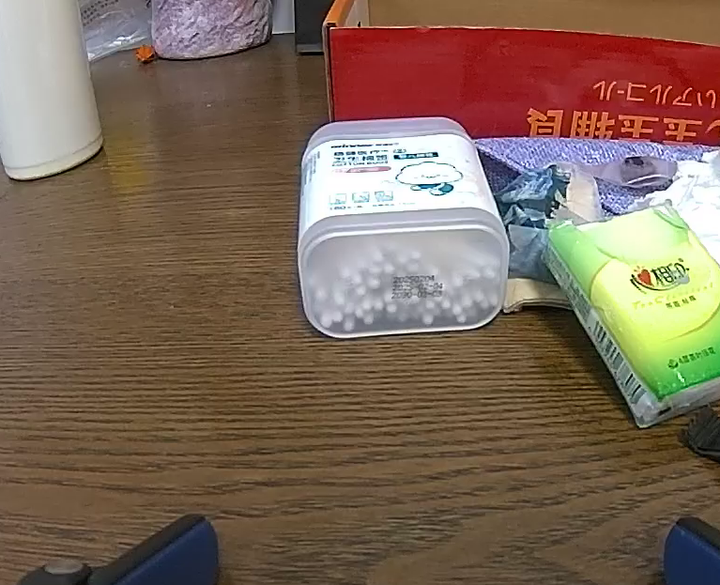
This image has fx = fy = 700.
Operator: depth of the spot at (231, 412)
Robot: 197 mm
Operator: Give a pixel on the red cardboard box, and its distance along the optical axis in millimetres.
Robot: (597, 76), 286 mm
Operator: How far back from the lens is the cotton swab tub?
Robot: 205 mm
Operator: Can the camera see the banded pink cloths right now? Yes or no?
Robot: no
